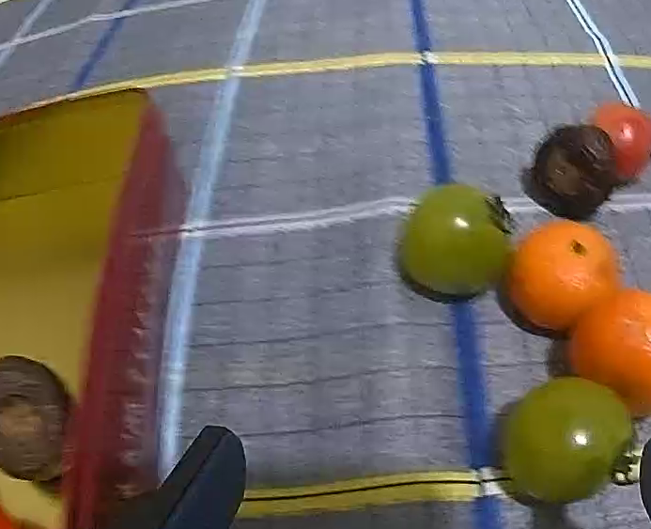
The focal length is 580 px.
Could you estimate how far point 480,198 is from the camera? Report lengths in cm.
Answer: 18.2 centimeters.
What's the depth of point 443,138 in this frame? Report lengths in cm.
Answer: Close to 24.9 centimeters.
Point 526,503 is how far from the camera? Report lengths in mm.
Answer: I'd estimate 151 millimeters.
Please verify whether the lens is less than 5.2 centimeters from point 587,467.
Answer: no
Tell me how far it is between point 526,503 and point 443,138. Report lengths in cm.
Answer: My estimate is 16.0 centimeters.
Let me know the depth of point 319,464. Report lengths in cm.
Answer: About 16.8 centimeters from the camera.
